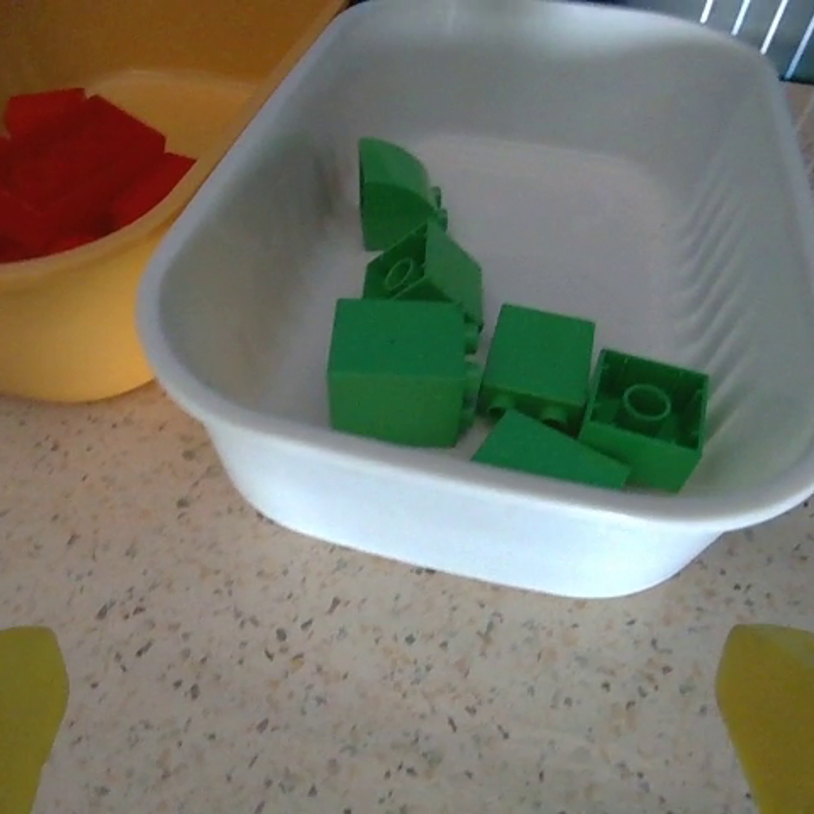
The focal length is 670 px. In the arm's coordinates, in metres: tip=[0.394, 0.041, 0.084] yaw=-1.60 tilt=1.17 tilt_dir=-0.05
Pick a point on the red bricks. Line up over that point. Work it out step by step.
Red bricks: pixel (21, 170)
Where the gripper would land: (378, 782)
Gap right in the picture ~ -0.121 m
Gap up in the picture ~ 0.175 m
Picture right, in the arm's axes = (cos(yaw), sin(yaw)) = (cos(-1.60), sin(-1.60)) = (-0.029, -1.000)
Picture up, in the arm's axes = (-sin(yaw), cos(yaw)) = (1.000, -0.029)
Move = gap right * picture right + gap up * picture up = -0.121 * (-0.029, -1.000) + 0.175 * (1.000, -0.029) = (0.179, 0.116) m
Target = tip + move = (0.394, 0.041) + (0.179, 0.116) = (0.573, 0.157) m
Distance to move = sqrt(0.179**2 + 0.116**2) = 0.213 m
Lined up before the move (within 0.02 m)? 0.213 >= 0.02, so no
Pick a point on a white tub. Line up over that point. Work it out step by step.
White tub: pixel (512, 526)
Where the gripper would land: (378, 782)
Gap right in the picture ~ 0.027 m
Gap up in the picture ~ 0.036 m
Picture right, in the arm's axes = (cos(yaw), sin(yaw)) = (cos(-1.60), sin(-1.60)) = (-0.029, -1.000)
Picture up, in the arm's axes = (-sin(yaw), cos(yaw)) = (1.000, -0.029)
Move = gap right * picture right + gap up * picture up = 0.027 * (-0.029, -1.000) + 0.036 * (1.000, -0.029) = (0.035, -0.028) m
Target = tip + move = (0.394, 0.041) + (0.035, -0.028) = (0.429, 0.013) m
Distance to move = sqrt(0.035**2 + (-0.028)**2) = 0.045 m
Lined up before the move (within 0.02 m)? 0.045 >= 0.02, so no
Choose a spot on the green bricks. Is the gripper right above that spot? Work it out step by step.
Green bricks: pixel (402, 372)
Where the gripper would land: (378, 782)
Gap right in the picture ~ 0.006 m
Gap up in the picture ~ 0.094 m
Picture right, in the arm's axes = (cos(yaw), sin(yaw)) = (cos(-1.60), sin(-1.60)) = (-0.029, -1.000)
Picture up, in the arm's axes = (-sin(yaw), cos(yaw)) = (1.000, -0.029)
Move = gap right * picture right + gap up * picture up = 0.006 * (-0.029, -1.000) + 0.094 * (1.000, -0.029) = (0.094, -0.009) m
Target = tip + move = (0.394, 0.041) + (0.094, -0.009) = (0.488, 0.032) m
Distance to move = sqrt(0.094**2 + (-0.009)**2) = 0.094 m
Lined up (within 0.02 m)? 0.094 >= 0.02, so no
